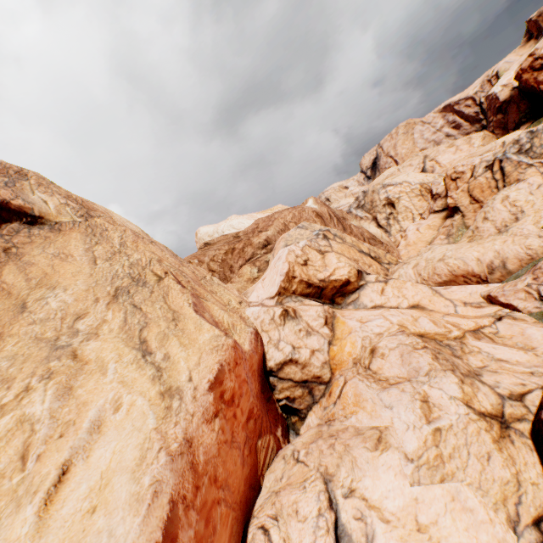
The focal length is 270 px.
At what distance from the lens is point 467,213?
29812 millimetres

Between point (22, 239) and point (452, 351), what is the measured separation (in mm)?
17386

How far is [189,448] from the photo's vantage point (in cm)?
603

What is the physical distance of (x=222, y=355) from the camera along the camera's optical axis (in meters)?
7.61

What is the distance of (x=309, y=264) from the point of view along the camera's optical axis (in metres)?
15.1

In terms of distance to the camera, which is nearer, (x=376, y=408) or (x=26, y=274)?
(x=376, y=408)

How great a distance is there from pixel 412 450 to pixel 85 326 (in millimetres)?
10003

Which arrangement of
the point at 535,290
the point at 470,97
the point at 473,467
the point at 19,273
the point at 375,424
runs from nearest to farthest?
1. the point at 473,467
2. the point at 375,424
3. the point at 19,273
4. the point at 535,290
5. the point at 470,97

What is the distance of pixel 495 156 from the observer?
92.6 ft

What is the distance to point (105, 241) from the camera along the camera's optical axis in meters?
11.9

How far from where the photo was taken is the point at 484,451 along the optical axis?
22.3 ft

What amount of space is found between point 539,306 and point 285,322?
9855 millimetres

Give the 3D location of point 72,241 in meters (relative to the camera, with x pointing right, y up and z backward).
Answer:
(-8.41, 1.27, -11.48)

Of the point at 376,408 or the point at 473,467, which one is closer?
the point at 473,467

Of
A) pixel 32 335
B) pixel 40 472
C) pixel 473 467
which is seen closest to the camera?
pixel 40 472

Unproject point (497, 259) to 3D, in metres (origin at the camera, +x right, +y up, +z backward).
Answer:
(10.24, 0.56, -12.30)

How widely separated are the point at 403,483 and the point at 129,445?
677 cm

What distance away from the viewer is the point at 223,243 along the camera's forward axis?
79.8 feet

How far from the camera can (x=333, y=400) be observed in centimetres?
1070

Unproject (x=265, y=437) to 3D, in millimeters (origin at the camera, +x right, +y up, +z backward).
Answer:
(-232, -6047, -9898)

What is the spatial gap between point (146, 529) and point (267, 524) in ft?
13.6

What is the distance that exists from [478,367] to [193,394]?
8958 mm

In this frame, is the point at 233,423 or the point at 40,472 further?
the point at 233,423
